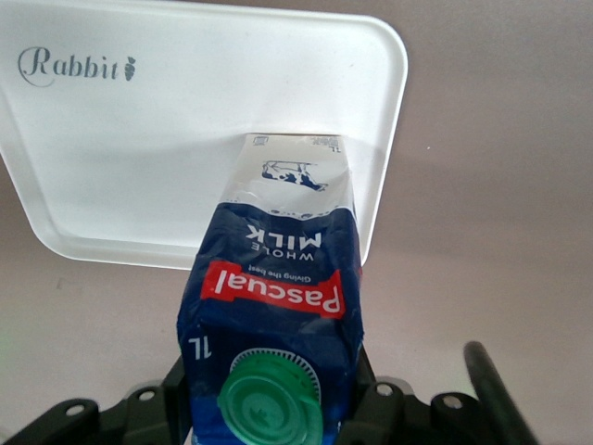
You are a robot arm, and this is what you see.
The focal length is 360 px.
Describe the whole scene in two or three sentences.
A black gripper at the bottom edge is around a blue and white Pascual milk carton with a green cap. The top of the carton overlaps a white tray with rounded corners. Both are seen against a plain, light greyish-brown surface.
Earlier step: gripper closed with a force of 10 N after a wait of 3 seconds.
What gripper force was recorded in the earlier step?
10 N
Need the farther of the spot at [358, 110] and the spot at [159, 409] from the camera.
The spot at [358, 110]
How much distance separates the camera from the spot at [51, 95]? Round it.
Around 0.27 m
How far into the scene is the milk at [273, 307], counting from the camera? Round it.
Around 0.11 m
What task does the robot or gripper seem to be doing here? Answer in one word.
Placing
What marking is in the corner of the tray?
The word "Rabbit" in grey
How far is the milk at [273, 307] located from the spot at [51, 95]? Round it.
Around 0.27 m
